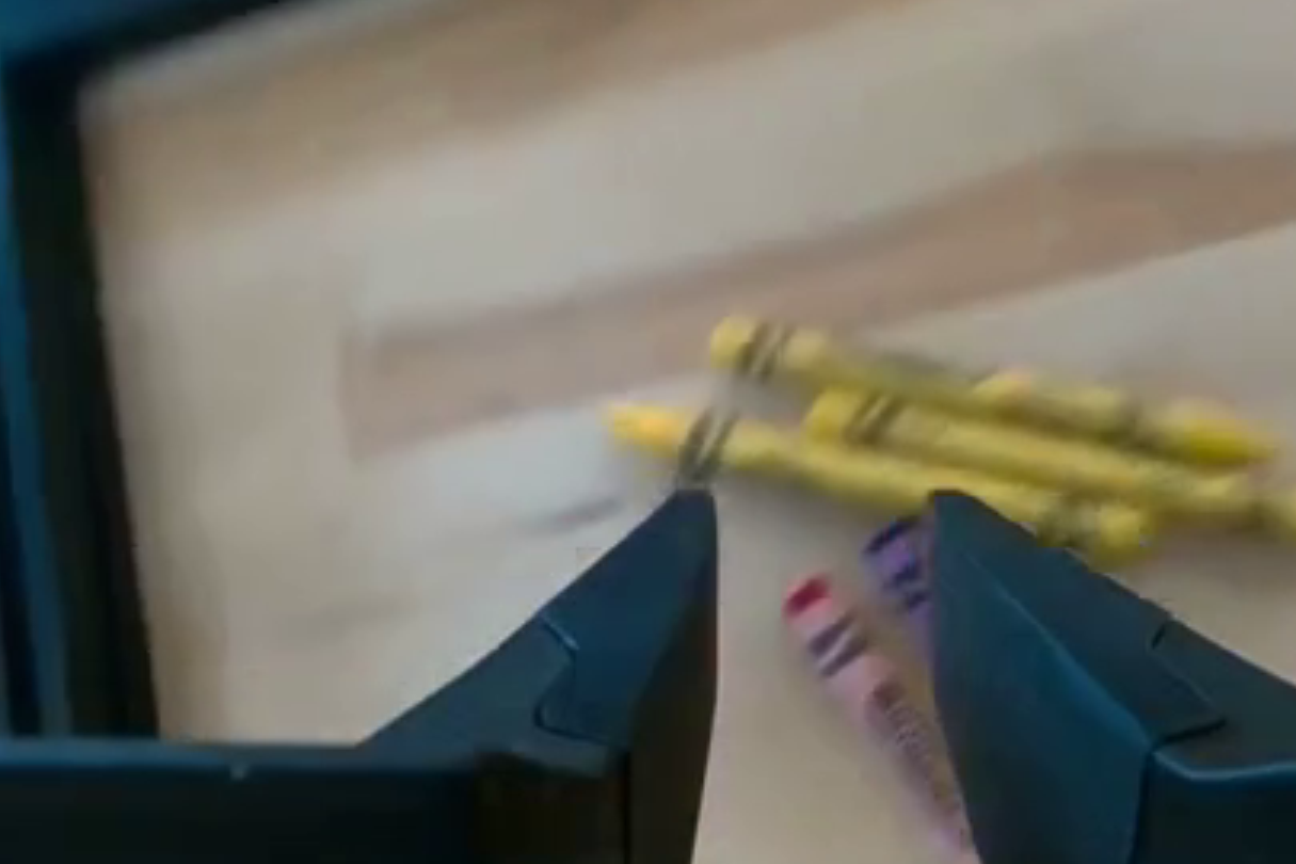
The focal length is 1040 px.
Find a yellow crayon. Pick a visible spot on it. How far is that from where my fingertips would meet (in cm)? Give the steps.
Where the fingertips would meet: pixel (832, 545), depth ~ 11.0 cm
Yellow crayon: pixel (712, 440), depth ~ 18.4 cm
Ahead = object depth - fingertip depth = 18.4 - 11.0 = 7.4 cm
Right of the fingertips ~ -1.4 cm
Down from the fingertips ~ -0.6 cm
Total distance = sqrt(ahead**2 + right**2 + down**2) = sqrt(7.4**2 + (-1.4)**2 + (-0.6)**2) = 7.6 cm
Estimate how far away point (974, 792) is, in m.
0.09
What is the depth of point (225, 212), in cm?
21.1
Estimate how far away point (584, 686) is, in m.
0.06
